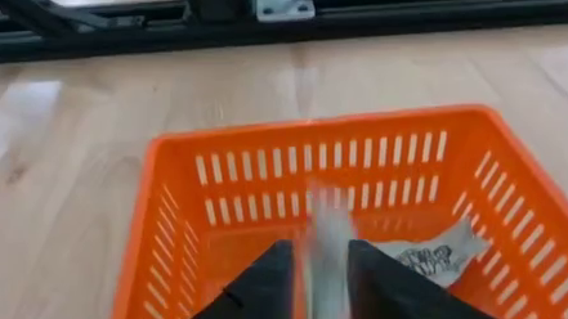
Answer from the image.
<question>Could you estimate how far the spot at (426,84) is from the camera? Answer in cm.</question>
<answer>around 31.2 centimeters</answer>
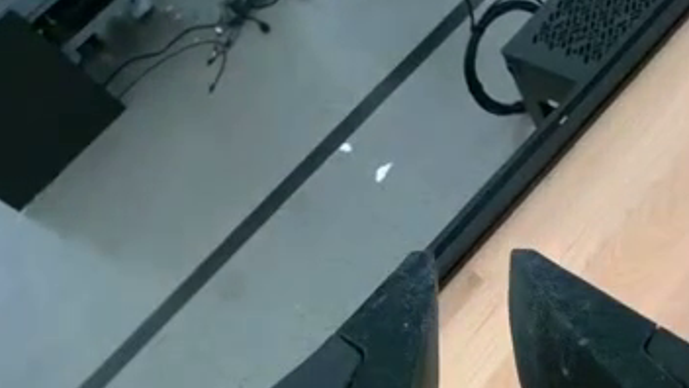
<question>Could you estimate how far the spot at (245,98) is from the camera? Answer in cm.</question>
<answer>around 220.2 centimeters</answer>
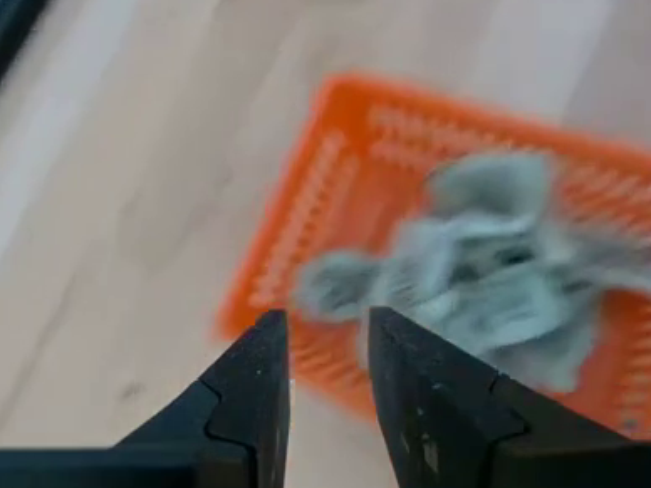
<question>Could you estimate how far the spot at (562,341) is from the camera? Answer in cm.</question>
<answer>around 21.0 centimeters</answer>
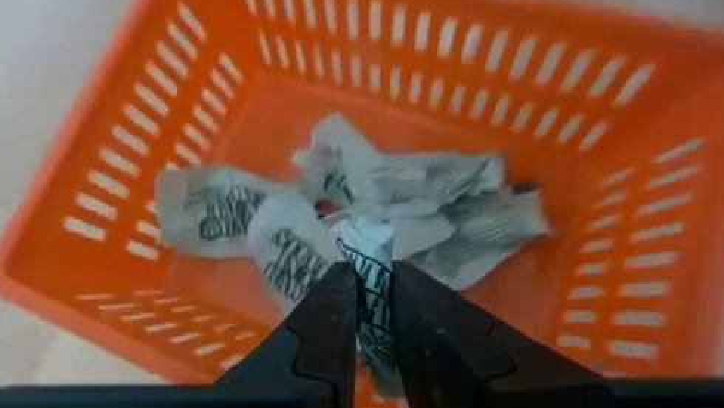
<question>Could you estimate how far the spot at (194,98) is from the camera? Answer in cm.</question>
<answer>around 15.6 centimeters</answer>
